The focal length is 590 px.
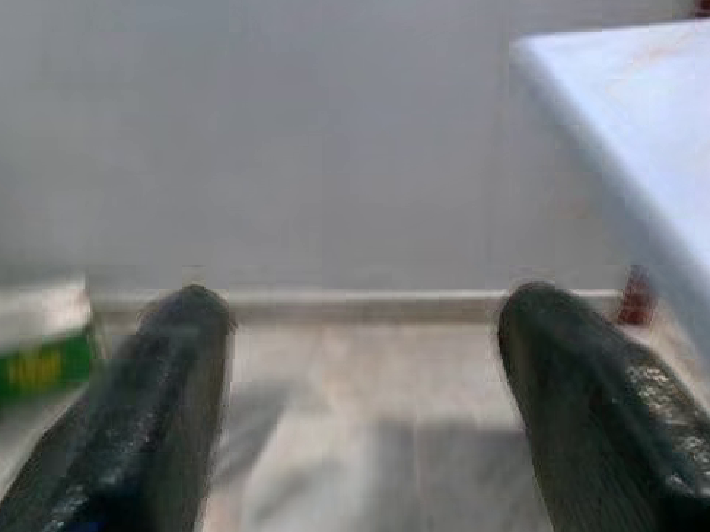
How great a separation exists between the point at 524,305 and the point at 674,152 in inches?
15.63

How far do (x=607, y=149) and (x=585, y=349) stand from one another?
0.412m

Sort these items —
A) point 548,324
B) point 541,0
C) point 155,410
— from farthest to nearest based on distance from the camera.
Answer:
point 541,0 → point 548,324 → point 155,410

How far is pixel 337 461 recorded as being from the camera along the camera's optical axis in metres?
1.089

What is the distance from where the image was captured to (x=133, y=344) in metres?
0.075

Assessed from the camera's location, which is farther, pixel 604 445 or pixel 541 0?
pixel 541 0

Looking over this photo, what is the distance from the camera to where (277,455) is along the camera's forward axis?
43.66 inches

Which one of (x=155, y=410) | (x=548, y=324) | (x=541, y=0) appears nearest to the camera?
(x=155, y=410)

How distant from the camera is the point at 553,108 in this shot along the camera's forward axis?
1.821ft

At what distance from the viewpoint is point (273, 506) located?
1.018m

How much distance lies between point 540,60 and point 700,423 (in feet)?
2.117

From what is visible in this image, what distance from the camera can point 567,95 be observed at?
0.545 metres

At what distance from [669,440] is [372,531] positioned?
997 millimetres

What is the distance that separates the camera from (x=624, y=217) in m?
0.390

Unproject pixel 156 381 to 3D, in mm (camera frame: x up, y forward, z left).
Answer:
(-14, 68, 23)

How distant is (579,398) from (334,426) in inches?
44.42

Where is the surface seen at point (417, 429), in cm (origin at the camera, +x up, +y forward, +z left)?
(-31.4, 113.7, -11.9)

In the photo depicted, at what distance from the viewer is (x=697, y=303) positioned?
0.315 metres

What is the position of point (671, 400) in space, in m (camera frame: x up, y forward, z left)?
(-0.015, 0.068, -0.035)

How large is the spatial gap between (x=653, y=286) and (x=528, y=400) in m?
0.313

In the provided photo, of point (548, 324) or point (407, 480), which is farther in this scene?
point (407, 480)

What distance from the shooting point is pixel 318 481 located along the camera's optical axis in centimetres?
105.3

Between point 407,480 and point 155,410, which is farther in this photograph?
point 407,480
